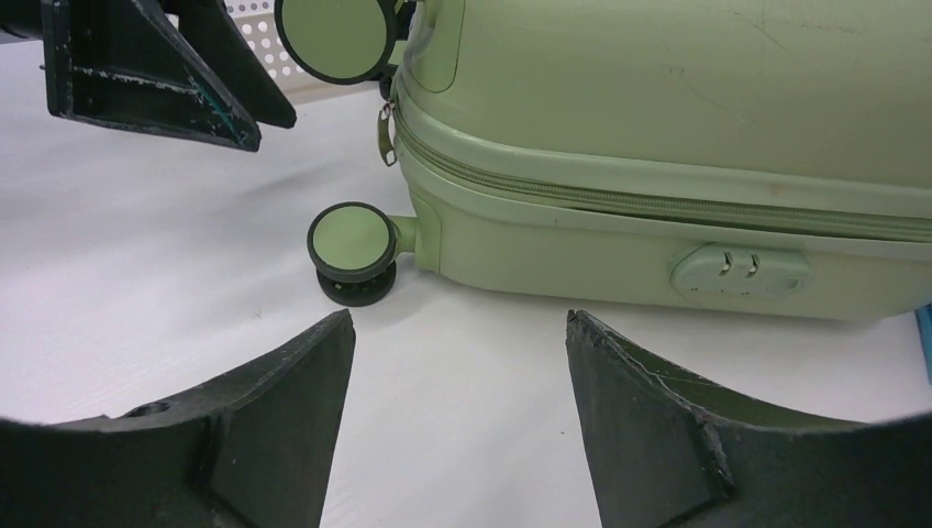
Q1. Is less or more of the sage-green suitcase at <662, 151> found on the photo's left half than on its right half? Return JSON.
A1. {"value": "less"}

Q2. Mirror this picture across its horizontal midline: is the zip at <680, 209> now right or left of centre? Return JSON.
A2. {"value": "right"}

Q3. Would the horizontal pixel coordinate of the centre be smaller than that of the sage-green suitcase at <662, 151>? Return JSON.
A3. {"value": "yes"}

